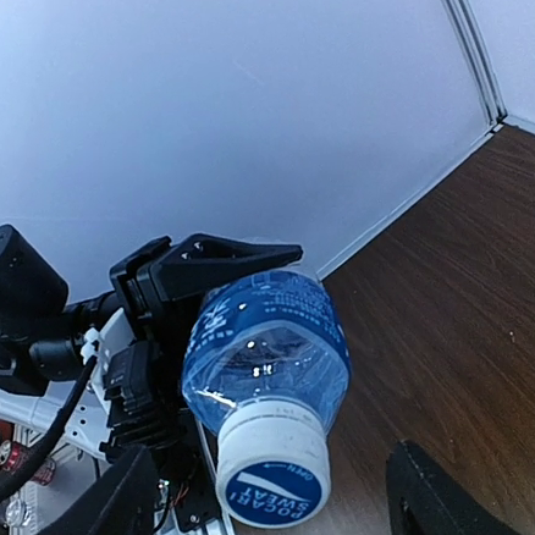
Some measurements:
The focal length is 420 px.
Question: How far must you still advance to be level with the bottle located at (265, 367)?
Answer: 1.5 inches.

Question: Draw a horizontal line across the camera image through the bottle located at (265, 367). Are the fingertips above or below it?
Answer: Below.

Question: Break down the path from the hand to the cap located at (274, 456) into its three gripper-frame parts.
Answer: Right 0.0 inches / up 0.3 inches / back 0.1 inches.

